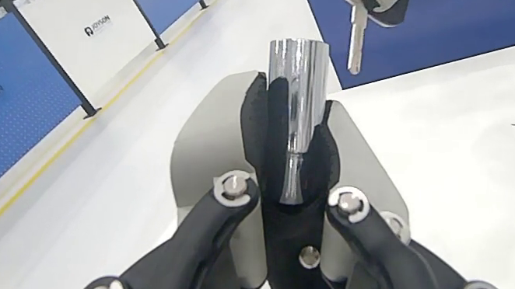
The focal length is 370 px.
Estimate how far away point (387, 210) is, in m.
0.09
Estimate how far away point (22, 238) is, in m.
2.07
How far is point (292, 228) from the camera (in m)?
0.11
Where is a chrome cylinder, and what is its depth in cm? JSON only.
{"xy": [296, 104], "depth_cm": 11.0}
